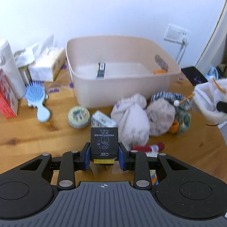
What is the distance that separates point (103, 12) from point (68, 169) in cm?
48.5

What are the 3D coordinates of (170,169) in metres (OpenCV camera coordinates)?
(0.037, 0.035, 0.072)

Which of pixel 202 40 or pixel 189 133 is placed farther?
pixel 202 40

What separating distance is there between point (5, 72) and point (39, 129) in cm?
17.3

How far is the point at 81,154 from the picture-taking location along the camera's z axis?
107mm

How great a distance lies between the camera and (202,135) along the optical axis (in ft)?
1.14

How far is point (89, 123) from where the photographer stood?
313 millimetres

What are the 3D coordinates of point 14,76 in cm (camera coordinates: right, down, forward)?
(-25.6, -9.9, 25.8)

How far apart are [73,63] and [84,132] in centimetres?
23.1

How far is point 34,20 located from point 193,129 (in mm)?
633

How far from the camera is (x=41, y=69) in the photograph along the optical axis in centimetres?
32.2

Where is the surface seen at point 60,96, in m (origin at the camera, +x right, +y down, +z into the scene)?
(-0.149, -0.048, 0.346)

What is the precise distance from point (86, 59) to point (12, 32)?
11.96 inches

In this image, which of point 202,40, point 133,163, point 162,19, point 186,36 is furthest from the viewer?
point 202,40

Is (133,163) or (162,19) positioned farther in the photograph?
(162,19)

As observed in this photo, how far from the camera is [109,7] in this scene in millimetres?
344

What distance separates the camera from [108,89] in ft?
0.88

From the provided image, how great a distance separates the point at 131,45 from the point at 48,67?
28.4 centimetres

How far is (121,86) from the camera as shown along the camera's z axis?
27.0 centimetres

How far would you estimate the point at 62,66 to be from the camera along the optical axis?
415mm

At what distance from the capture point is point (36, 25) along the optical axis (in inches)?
12.24

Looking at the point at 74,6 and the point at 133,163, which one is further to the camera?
the point at 74,6

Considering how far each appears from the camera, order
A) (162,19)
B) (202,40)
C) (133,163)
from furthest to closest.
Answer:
(202,40) > (162,19) > (133,163)
